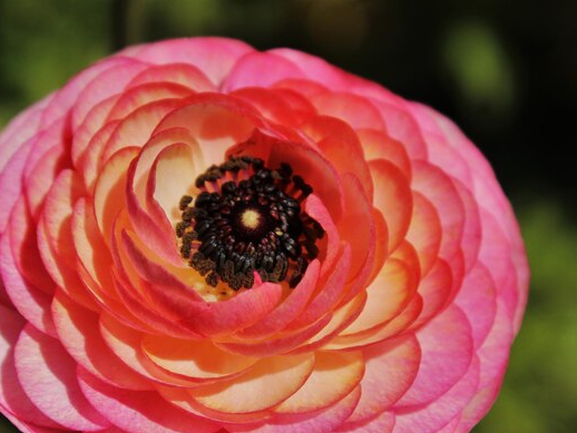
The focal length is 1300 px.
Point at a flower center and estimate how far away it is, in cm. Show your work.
Location: (248, 225)
Edges: (183, 218), (323, 232)
Apparent size = √((323 − 183)² + (232 − 218)²) = 141 px
True size ≈ 2.2 cm
Distance = focal length × true size ÷ apparent size = 1300 × 2.2 ÷ 141 = 20.3 cm
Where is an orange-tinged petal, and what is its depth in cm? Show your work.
Location: (257, 385)
Edges: (202, 403), (312, 366)
Apparent size = √((312 − 202)² + (403 − 366)²) = 116 px
True size ≈ 1.6 cm
Distance = focal length × true size ÷ apparent size = 1300 × 1.6 ÷ 116 = 17.9 cm
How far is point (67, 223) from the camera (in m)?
0.190
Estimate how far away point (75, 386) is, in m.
0.186
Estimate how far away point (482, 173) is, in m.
0.210
